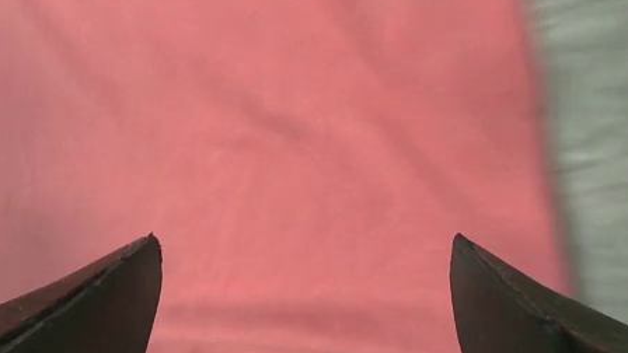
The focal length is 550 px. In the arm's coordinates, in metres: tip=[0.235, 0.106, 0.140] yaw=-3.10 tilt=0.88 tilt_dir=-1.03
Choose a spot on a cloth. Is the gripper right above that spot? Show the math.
Cloth: at (253, 56)
Where the gripper would land: (452, 191)
Gap right in the picture ~ -0.114 m
Gap up in the picture ~ 0.068 m
Picture right, in the arm's axes = (cos(yaw), sin(yaw)) = (cos(-3.10), sin(-3.10)) = (-0.999, -0.042)
Picture up, in the arm's axes = (-sin(yaw), cos(yaw)) = (0.042, -0.999)
Move = gap right * picture right + gap up * picture up = -0.114 * (-0.999, -0.042) + 0.068 * (0.042, -0.999) = (0.117, -0.063) m
Target = tip + move = (0.235, 0.106) + (0.117, -0.063) = (0.352, 0.043) m
Length of the move = sqrt(0.117**2 + (-0.063)**2) = 0.133 m
Lined up (within 0.02 m)? 0.133 >= 0.02, so no
